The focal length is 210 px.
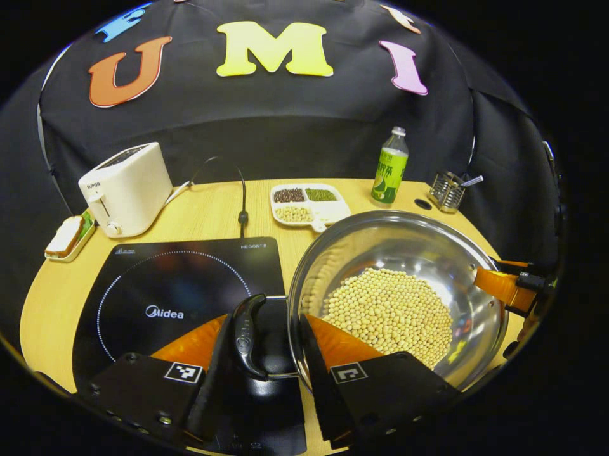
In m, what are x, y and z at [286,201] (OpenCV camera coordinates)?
(-0.033, -0.058, 0.379)

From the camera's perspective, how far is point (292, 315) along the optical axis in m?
0.133

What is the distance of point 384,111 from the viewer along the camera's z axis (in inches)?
20.36

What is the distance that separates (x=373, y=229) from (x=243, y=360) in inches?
8.29

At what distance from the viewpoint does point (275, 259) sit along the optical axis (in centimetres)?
23.8

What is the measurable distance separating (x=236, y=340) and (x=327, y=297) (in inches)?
4.90

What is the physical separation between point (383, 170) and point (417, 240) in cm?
18.5

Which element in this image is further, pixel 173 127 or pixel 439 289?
pixel 173 127

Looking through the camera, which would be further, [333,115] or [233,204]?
[333,115]

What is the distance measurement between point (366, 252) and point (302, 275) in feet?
0.388

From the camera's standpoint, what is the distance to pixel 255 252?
0.245m

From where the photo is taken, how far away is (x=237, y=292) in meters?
0.189

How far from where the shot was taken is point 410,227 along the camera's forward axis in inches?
9.70

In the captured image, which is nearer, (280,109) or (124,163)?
(124,163)

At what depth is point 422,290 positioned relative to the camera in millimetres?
229

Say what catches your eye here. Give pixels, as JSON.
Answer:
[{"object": "black glass induction cooktop", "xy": [179, 291]}]

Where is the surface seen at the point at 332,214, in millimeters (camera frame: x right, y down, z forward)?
(48, -26, 346)

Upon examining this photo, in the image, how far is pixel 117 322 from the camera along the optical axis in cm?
12.2
